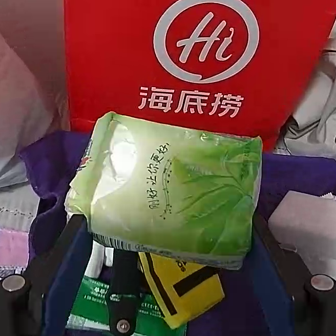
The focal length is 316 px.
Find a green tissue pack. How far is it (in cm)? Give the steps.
Location: (171, 195)
Endpoints: (76, 174), (256, 206)
Apparent size = sqrt((256 - 76)^2 + (206 - 174)^2) = 183 px
True size: about 7.0 cm
Distance = focal length * true size / apparent size = 316 * 7.0 / 183 = 12.1 cm
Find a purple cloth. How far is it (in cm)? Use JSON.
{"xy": [304, 180], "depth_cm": 34.2}
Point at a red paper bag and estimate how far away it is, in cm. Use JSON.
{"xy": [202, 10], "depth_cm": 22.1}
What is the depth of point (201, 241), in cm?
10.6
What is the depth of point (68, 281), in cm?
8.5
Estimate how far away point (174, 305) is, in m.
0.211
